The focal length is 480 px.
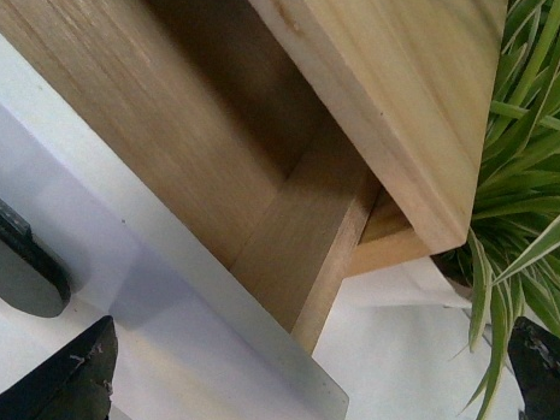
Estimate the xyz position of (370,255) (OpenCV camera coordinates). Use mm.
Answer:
(29, 15, 156)

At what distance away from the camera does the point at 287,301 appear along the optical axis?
13.4 centimetres

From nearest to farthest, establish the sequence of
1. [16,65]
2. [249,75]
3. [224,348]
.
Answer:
[16,65], [224,348], [249,75]

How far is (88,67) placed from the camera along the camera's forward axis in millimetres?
161

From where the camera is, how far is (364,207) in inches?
6.37

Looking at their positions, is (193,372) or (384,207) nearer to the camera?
(193,372)

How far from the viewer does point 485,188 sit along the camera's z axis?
1.000 ft

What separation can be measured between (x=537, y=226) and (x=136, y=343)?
0.246 meters

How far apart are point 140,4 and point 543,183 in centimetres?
22.7

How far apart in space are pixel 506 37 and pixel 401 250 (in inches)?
7.42

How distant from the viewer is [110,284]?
0.091m

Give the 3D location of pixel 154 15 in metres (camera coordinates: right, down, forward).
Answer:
(-0.050, -0.077, 0.190)

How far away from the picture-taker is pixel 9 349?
231 mm

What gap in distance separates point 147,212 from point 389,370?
1.379 ft

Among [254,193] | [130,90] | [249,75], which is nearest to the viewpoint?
[130,90]

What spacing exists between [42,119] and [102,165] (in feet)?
0.036

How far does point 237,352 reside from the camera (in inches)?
3.52

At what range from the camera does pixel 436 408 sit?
0.487 metres

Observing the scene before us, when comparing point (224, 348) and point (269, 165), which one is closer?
point (224, 348)

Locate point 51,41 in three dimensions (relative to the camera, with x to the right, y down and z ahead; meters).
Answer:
(-0.074, -0.054, 0.153)

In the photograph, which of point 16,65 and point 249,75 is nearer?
point 16,65

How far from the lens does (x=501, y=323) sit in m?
0.242

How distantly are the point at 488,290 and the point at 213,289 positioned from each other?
14.6 centimetres
